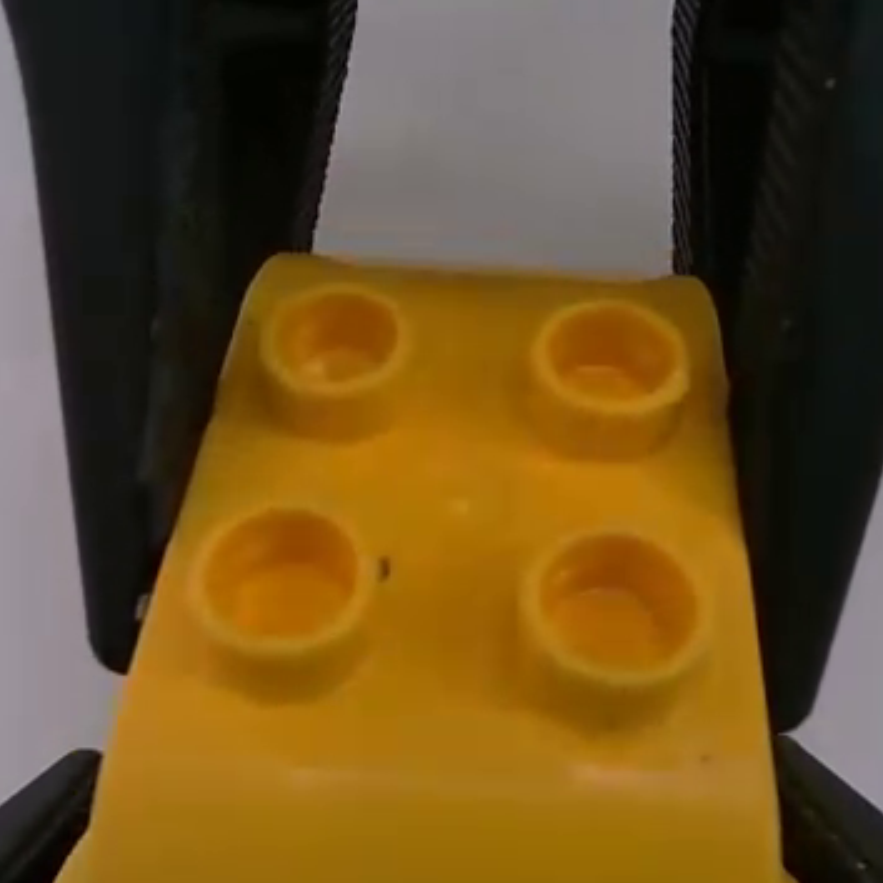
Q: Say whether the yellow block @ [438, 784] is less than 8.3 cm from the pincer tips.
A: yes
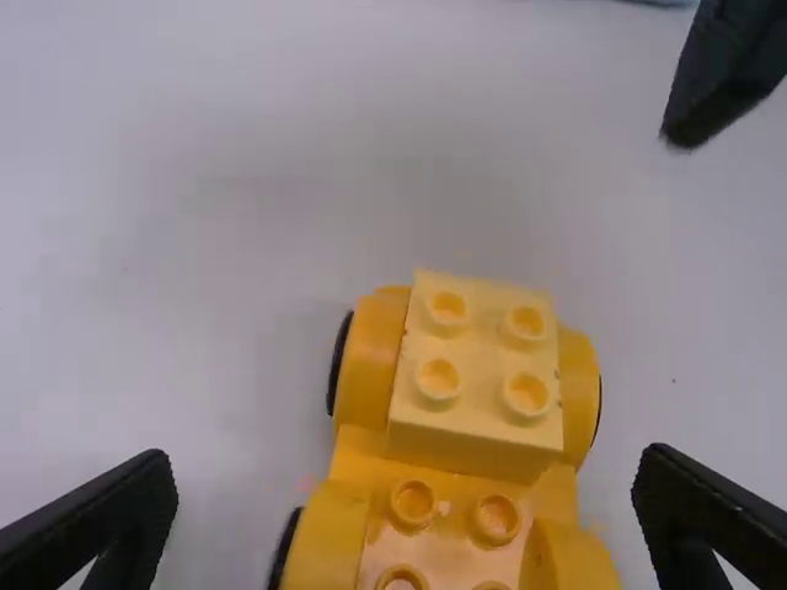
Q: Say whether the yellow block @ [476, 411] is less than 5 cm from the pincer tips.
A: yes
